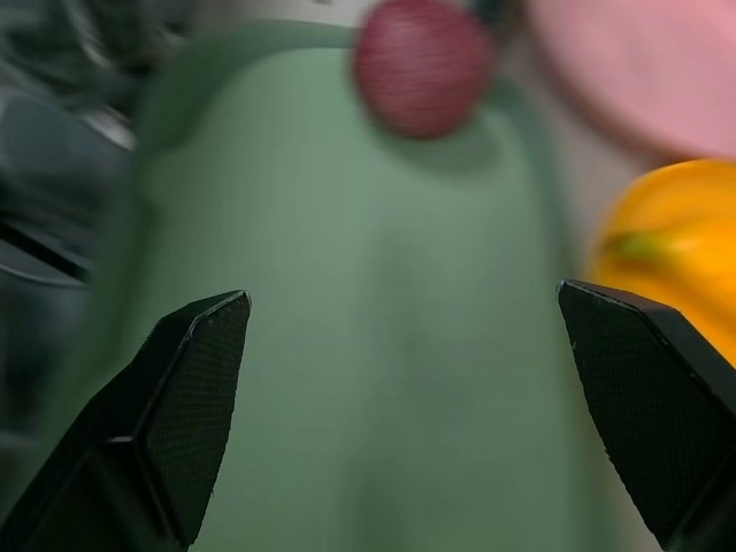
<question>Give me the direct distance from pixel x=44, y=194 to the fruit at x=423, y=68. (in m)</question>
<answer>0.304m.</answer>
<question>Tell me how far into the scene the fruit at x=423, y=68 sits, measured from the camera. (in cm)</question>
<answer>18.4cm.</answer>
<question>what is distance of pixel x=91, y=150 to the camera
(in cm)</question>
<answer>37.8cm.</answer>
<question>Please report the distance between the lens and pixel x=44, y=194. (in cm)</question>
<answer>33.6cm.</answer>
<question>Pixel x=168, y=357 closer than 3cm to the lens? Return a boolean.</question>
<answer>False</answer>
